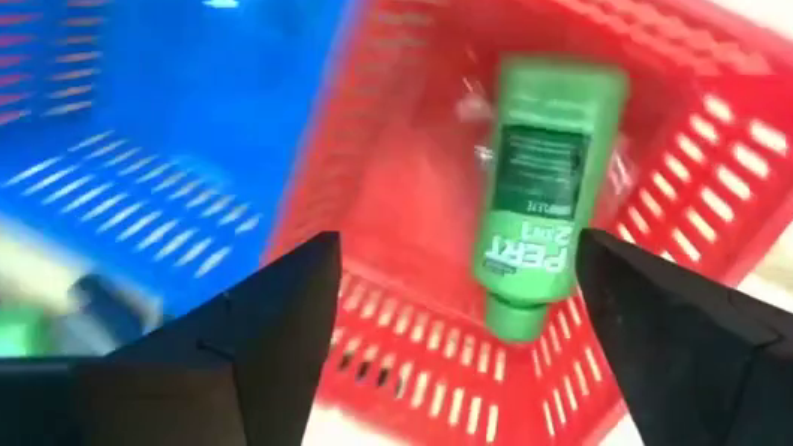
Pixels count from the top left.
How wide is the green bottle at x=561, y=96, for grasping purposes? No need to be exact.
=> ~3 cm.
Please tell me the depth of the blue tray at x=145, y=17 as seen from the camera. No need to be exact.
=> ~18 cm.
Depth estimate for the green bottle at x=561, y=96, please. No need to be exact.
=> ~14 cm.
